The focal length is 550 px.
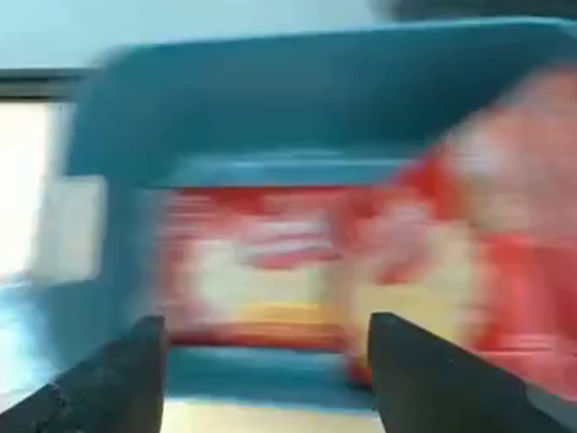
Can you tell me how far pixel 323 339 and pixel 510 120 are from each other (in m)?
0.17

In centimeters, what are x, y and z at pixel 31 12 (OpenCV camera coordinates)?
(-69.2, -55.0, 140.4)

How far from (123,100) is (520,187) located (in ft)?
0.68

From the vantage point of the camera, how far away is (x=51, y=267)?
0.26m

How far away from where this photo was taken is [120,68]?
0.28 metres

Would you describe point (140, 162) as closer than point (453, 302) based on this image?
No

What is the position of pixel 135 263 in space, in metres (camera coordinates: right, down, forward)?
(-0.101, 0.031, 0.349)

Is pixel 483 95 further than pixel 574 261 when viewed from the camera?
Yes

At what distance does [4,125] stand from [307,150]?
241 mm

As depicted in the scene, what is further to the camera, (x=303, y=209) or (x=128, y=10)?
(x=128, y=10)

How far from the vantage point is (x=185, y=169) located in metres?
0.38

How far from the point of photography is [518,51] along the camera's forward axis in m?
0.28

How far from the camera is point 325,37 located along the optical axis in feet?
0.91

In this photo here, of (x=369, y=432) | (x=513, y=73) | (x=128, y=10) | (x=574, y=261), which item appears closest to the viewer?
(x=574, y=261)

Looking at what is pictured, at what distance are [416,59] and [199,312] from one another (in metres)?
0.19

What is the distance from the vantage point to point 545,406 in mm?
71

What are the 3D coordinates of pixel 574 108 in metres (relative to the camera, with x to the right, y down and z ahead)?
(0.103, -0.039, 0.215)

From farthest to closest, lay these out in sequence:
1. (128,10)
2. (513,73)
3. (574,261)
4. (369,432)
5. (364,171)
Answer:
1. (128,10)
2. (364,171)
3. (369,432)
4. (513,73)
5. (574,261)

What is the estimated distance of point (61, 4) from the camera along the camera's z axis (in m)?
1.40

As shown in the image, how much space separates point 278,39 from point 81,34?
1278 mm

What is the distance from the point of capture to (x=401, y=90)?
1.043 feet

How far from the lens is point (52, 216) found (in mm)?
267

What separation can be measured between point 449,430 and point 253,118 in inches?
11.43
